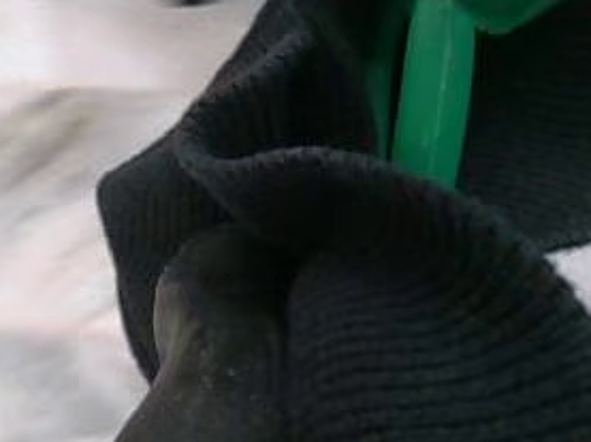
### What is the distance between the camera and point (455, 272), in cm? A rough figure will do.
6 cm.

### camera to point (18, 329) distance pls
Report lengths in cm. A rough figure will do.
80 cm.

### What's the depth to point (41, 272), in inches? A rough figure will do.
32 in.

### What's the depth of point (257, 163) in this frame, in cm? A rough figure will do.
7 cm.

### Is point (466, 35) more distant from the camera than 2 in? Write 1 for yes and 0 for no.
1

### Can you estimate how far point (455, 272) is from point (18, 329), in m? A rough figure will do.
0.79 m.

